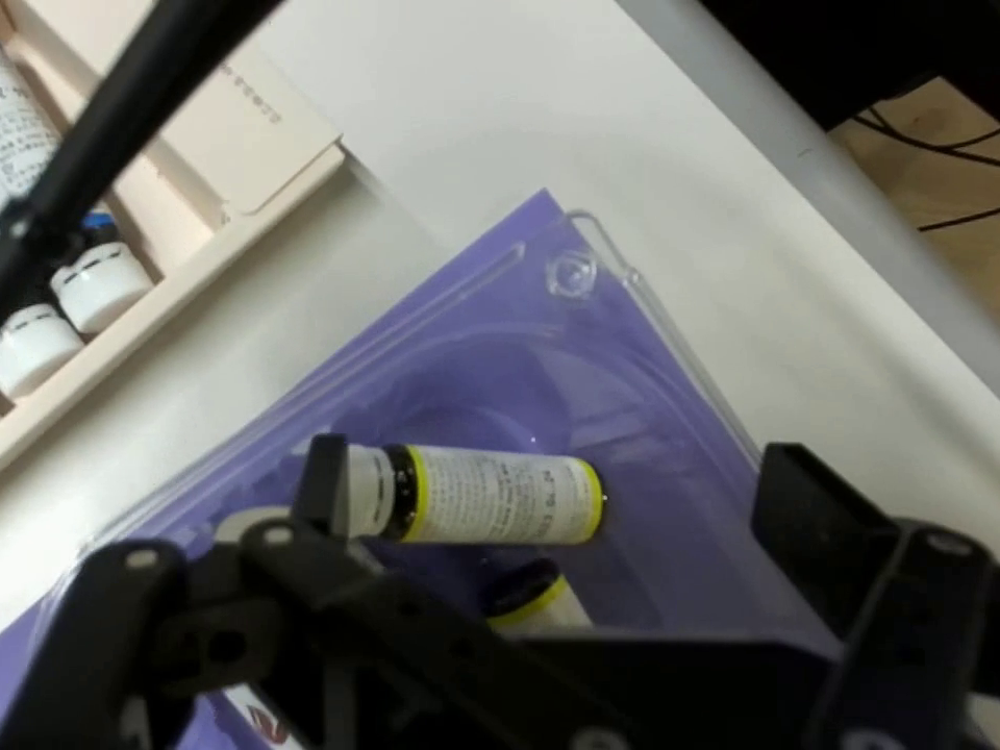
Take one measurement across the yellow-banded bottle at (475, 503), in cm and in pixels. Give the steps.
Real span ≈ 2.3 cm
Endpoints: (475, 544), (477, 450)
Span in pixels = √((477 − 475)² + (544 − 450)²) = 94 px
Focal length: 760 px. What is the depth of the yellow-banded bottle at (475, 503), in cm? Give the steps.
Depth = focal length × real span / span in pixels = 760 × 2.3 / 94 = 18.6 cm
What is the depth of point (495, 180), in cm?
23.6
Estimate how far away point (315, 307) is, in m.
0.219
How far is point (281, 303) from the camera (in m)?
0.218
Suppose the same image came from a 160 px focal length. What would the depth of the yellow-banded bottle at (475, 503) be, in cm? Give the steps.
Depth = focal length × real span / span in pixels = 160 × 2.3 / 94 = 3.9 cm
